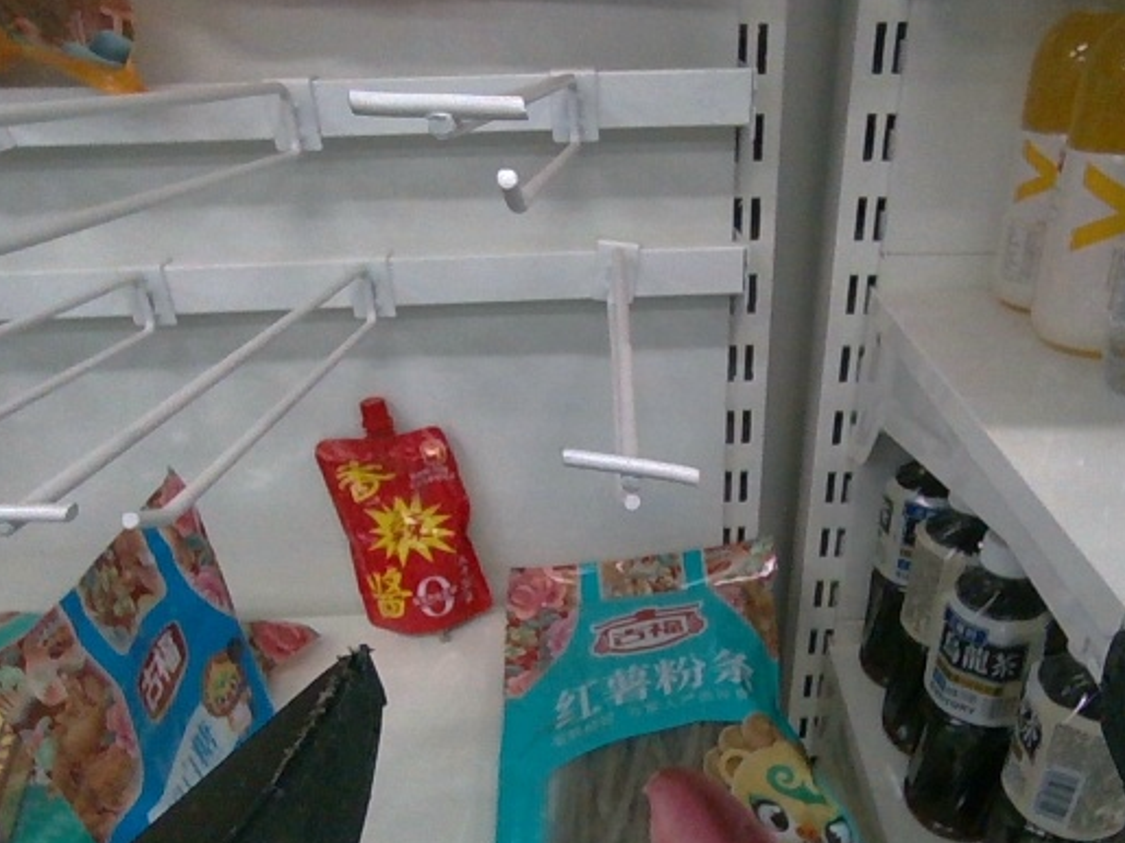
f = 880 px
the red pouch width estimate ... 8.9 cm
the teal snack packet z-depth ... 43.7 cm
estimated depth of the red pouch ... 61.5 cm
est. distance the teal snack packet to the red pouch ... 29.5 cm
